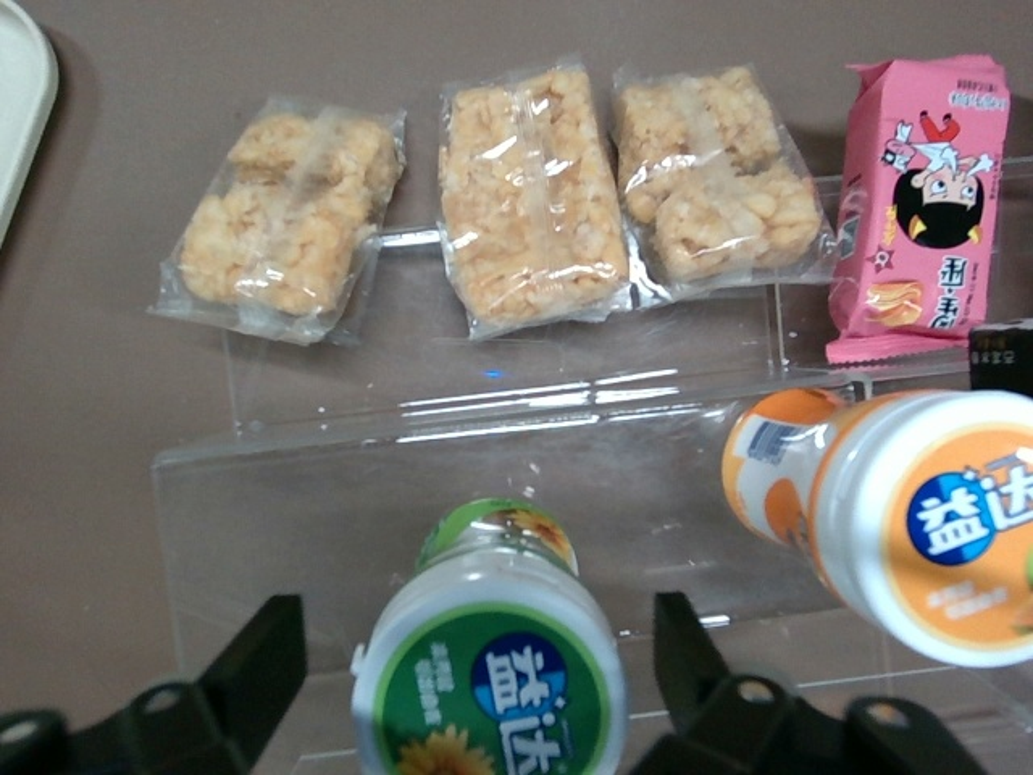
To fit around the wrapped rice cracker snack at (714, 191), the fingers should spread 2.9 inches.
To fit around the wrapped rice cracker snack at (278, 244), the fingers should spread 2.6 inches.
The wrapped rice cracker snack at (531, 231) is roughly 2.8 inches across.
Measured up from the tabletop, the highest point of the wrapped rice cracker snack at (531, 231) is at 2.2 inches.
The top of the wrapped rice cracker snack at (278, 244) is 2.3 inches above the tabletop.
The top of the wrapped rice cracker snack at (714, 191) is 2.3 inches above the tabletop.
